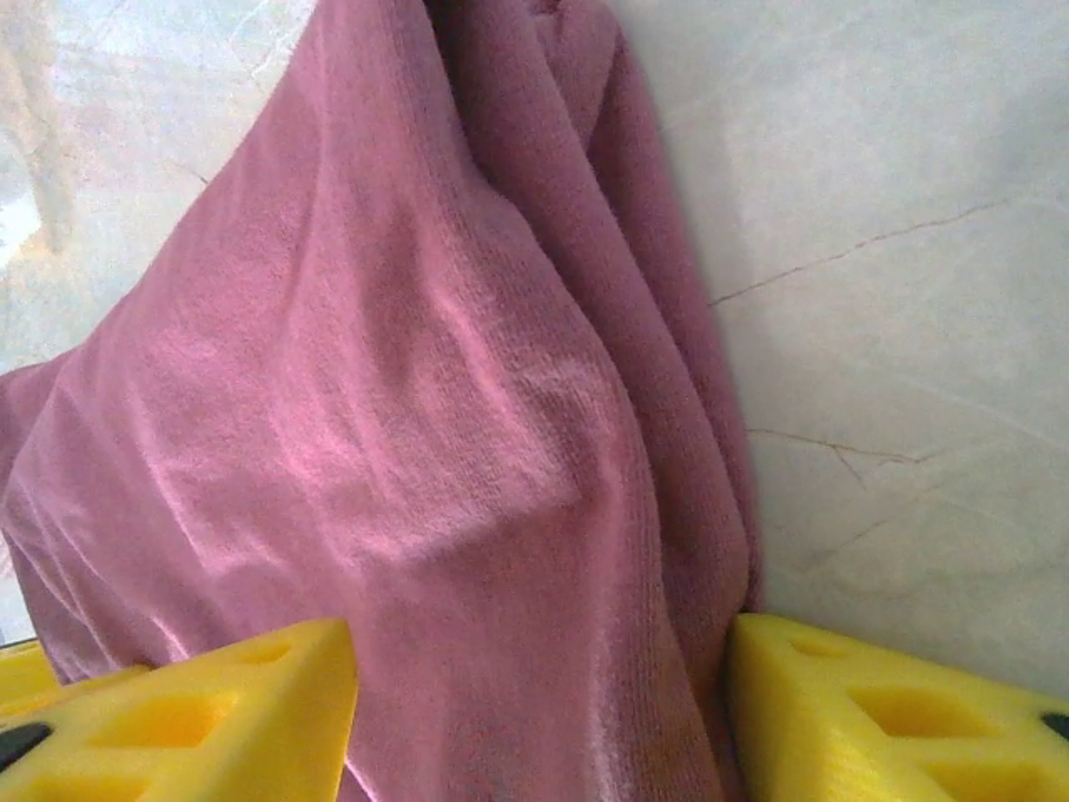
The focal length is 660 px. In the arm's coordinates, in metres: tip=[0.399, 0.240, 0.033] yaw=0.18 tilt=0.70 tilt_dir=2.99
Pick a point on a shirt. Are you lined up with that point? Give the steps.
Shirt: pixel (501, 435)
Spot straight below the gripper: (537, 650)
Gap right in the picture ≈ -0.003 m
Gap up in the picture ≈ 0.032 m
Picture right, in the arm's axes = (cos(yaw), sin(yaw)) = (cos(0.18), sin(0.18)) = (0.984, 0.179)
Picture up, in the arm's axes = (-sin(yaw), cos(yaw)) = (-0.179, 0.984)
Move = gap right × picture right + gap up × picture up = -0.003 × (0.984, 0.179) + 0.032 × (-0.179, 0.984) = (-0.009, 0.031) m
Goal = tip + move = (0.399, 0.240) + (-0.009, 0.031) = (0.390, 0.271) m
Length of the move = √((-0.009)² + 0.031²) = 0.032 m
Lined up (within 0.02 m)? 0.032 ≥ 0.02, so no
